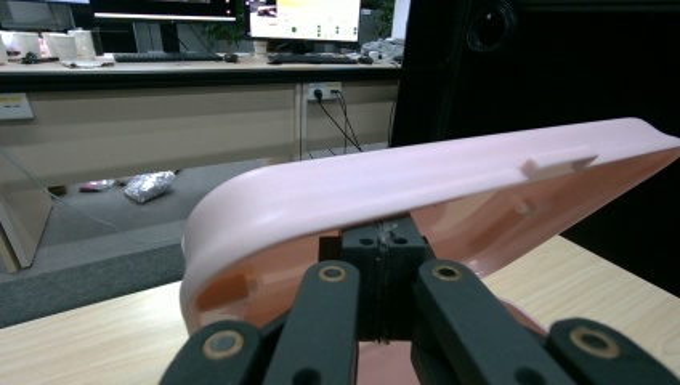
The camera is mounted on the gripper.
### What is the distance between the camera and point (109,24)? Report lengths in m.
1.659 m

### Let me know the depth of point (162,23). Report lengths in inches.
63.7 in

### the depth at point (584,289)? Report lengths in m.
0.463 m

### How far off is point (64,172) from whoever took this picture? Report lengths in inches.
50.4 in

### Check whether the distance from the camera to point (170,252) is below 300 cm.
Yep

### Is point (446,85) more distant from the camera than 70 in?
Nope

